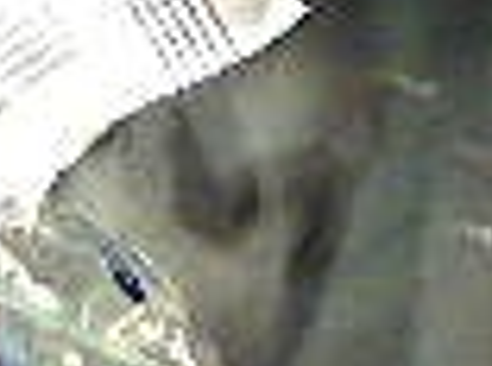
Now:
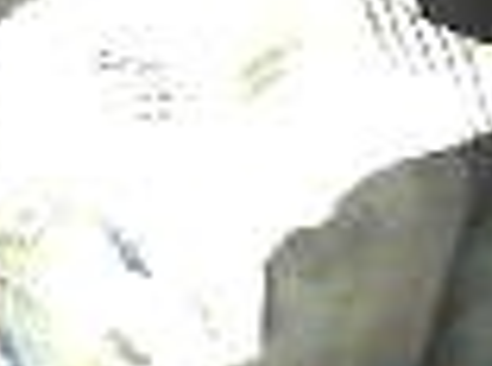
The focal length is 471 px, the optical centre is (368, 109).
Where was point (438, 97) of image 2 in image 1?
[177, 33]
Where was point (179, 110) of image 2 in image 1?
out of view
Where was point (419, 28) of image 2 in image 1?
out of view
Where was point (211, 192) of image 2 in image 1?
out of view
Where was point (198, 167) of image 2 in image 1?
out of view
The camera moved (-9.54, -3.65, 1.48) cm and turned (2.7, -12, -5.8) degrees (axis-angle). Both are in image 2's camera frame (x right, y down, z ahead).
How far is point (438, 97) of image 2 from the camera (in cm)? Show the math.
In image 1: (177, 33)
Lens distortion: too large to triangulate
Depth ~ 30.3 cm
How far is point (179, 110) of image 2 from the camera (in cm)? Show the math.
In image 1: out of view, so can't triangulate
Depth ~ 25.7 cm
